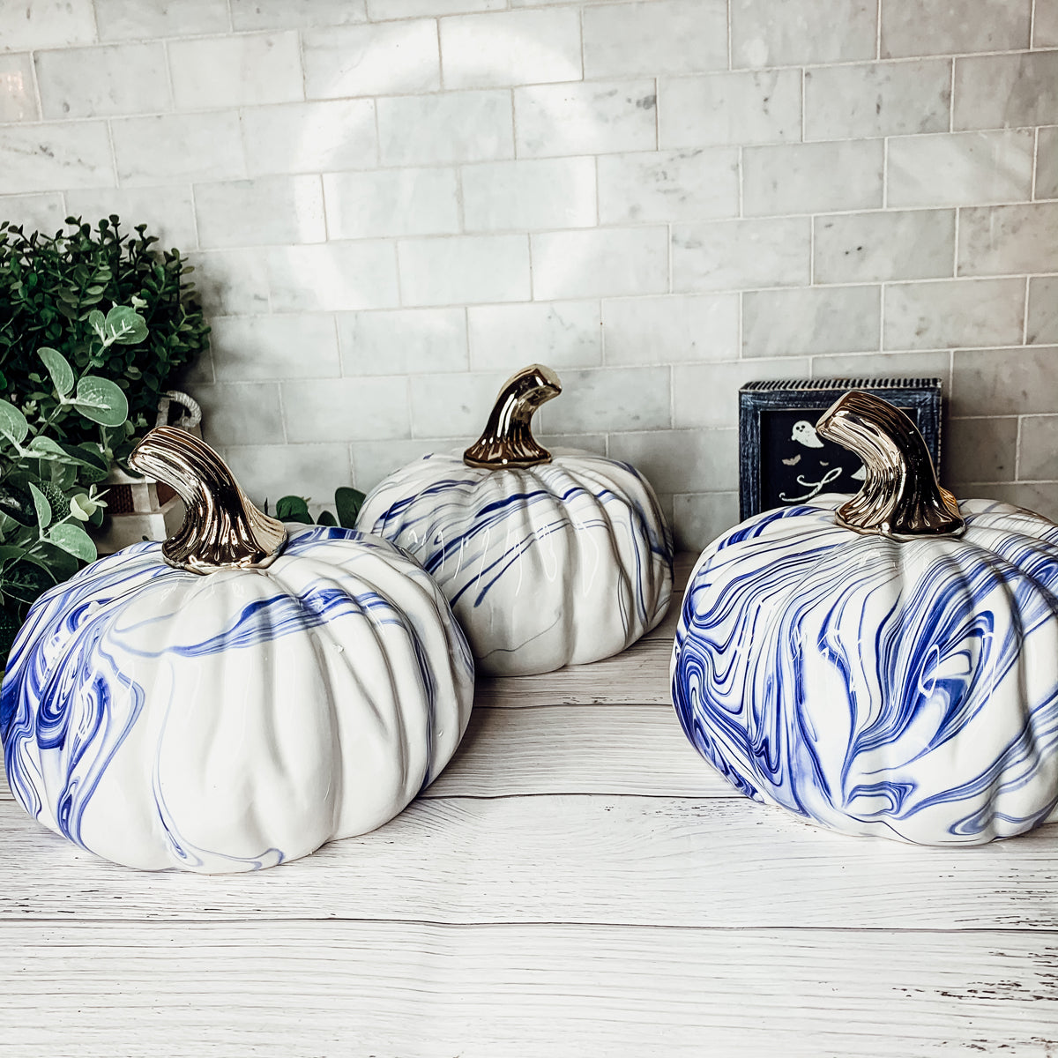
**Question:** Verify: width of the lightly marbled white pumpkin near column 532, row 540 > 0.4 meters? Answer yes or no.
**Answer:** No.

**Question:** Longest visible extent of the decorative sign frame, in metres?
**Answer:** 0.20

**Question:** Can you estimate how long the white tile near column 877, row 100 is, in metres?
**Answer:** 0.14

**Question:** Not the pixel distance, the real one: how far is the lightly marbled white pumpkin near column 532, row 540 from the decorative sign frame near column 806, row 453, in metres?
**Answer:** 0.33

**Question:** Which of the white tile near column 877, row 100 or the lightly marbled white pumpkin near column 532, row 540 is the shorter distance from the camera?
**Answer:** lightly marbled white pumpkin

